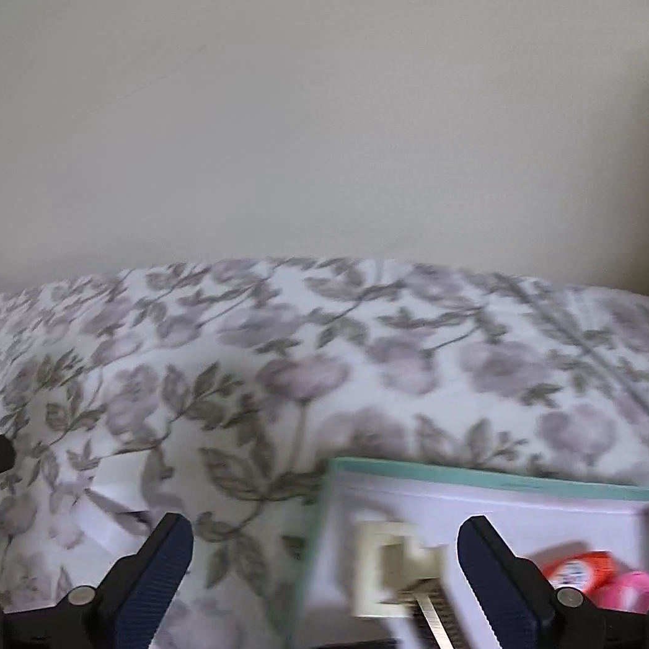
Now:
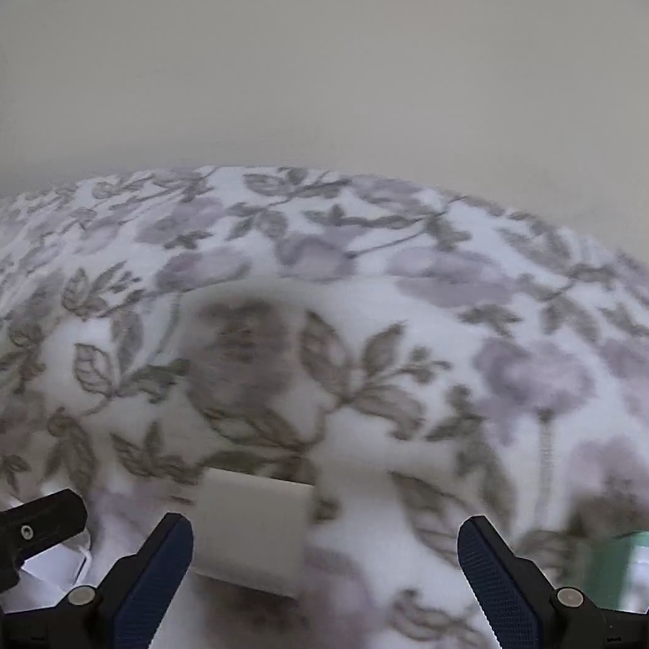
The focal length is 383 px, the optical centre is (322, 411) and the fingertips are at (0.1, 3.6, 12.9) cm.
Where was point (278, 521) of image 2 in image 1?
[134, 475]
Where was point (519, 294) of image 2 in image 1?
[305, 325]
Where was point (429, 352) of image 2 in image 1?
[232, 377]
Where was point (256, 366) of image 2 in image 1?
[140, 402]
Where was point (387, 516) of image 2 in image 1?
[197, 472]
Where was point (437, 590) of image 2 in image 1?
[225, 511]
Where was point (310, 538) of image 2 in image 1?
[158, 487]
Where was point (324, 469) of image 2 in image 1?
[168, 451]
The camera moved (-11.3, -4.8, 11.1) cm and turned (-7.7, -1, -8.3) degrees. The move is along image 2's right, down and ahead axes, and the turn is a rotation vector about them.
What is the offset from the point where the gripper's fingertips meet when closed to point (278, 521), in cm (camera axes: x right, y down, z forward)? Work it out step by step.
In image 1: (134, 475)
Lens distortion: too large to triangulate
Estimated depth ≈ 12.5 cm
Right of the camera = (x − centre x) × depth ÷ focal length = (278 − 322) × 12.5 ÷ 383 = -1.4 cm
Down from the camera = (y − centre y) × depth ÷ focal length = (521 − 411) × 12.5 ÷ 383 = 3.6 cm
From the fingertips = (right, down, depth) − fingertips = (-1.4, 3.6, 12.5) − (0.1, 3.6, 12.9) = (-1.5, 0.0, -0.4) cm
If I closed now, would that point be between the fingertips? yes
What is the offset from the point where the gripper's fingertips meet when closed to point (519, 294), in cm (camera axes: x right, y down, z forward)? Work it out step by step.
In image 1: (305, 325)
Lens distortion: too large to triangulate
Estimated depth ≈ 19.9 cm
Right of the camera ≈ 11.8 cm
Down from the camera ≈ -7.0 cm
From the fingertips = (right, down, depth) − fingertips = (11.8, -7.0, 19.9) − (0.1, 3.6, 12.9) = (11.7, -10.6, 7.0) cm
If I closed now, would that point be between the fingertips? no
